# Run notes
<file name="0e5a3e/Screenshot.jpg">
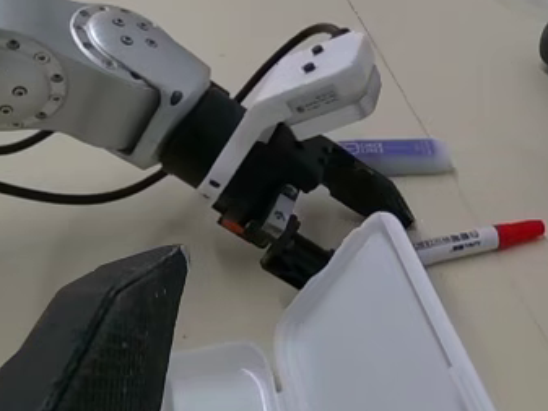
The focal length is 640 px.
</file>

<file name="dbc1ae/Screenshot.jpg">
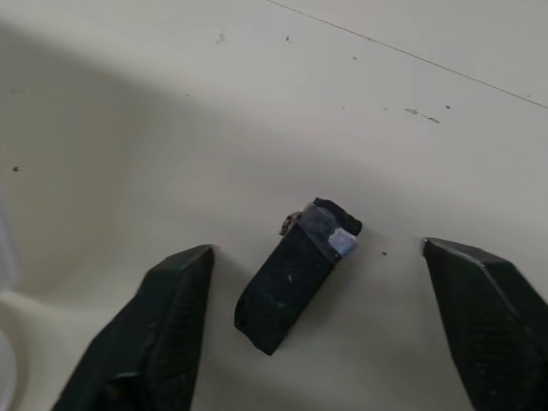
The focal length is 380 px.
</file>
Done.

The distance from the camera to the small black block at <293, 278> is 9.0 cm.
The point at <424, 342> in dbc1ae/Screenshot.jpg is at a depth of 9.8 cm.
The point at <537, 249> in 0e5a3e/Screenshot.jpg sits 35.9 cm from the camera.
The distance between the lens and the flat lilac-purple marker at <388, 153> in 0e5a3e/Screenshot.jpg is 41.2 cm.
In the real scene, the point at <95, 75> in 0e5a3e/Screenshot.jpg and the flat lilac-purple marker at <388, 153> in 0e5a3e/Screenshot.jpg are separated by 19.6 cm, point to point.
